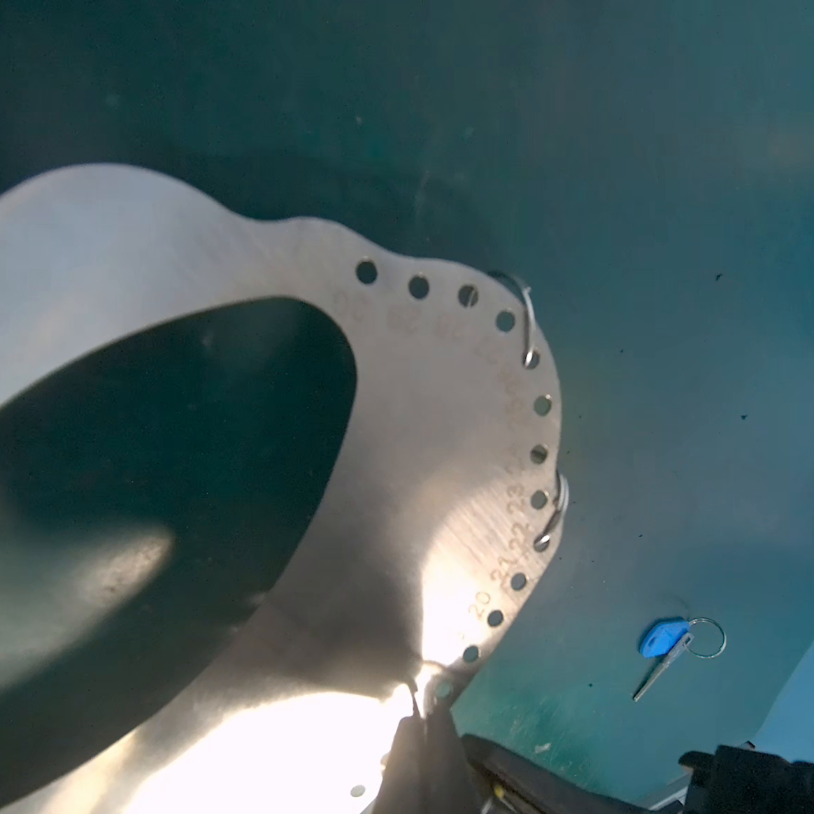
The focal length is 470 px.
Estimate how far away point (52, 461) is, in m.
0.079
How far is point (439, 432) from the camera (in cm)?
9.6
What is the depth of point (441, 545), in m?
0.102
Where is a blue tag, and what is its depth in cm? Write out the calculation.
Location: (662, 636)
Edge pixels: (643, 656), (679, 619)
Size in the image = sqrt((679 - 643)^2 + (656 - 619)^2) = 52 px
True size: about 2.9 cm
Depth = focal length * true size / size in the image = 470 * 2.9 / 52 = 26.2 cm
